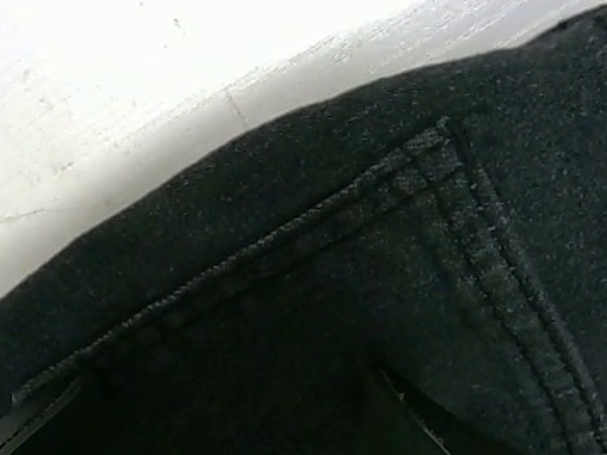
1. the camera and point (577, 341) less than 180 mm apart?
yep
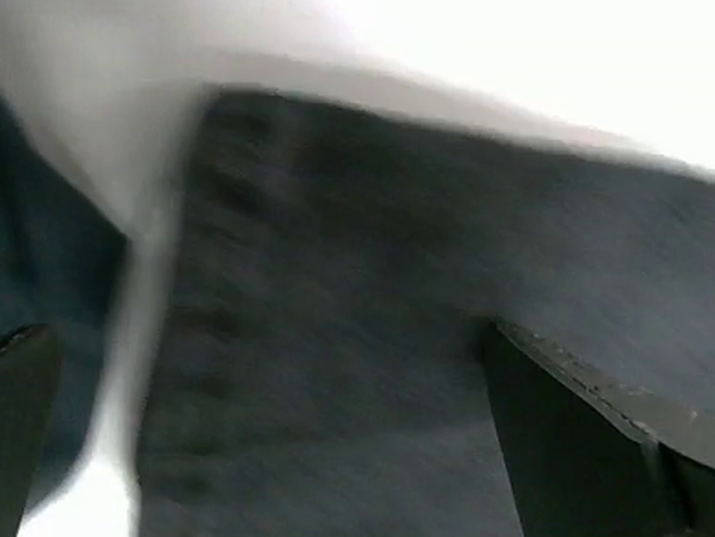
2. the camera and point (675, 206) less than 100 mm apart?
nope
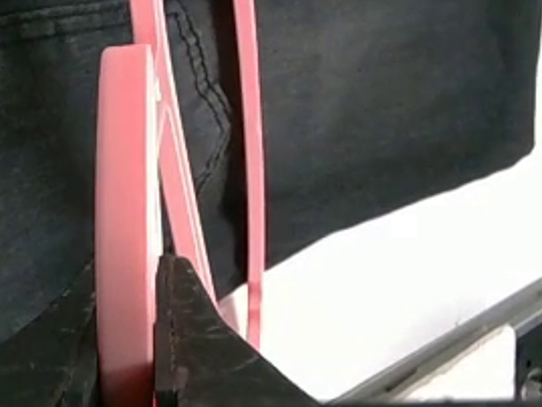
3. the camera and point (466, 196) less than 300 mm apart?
nope
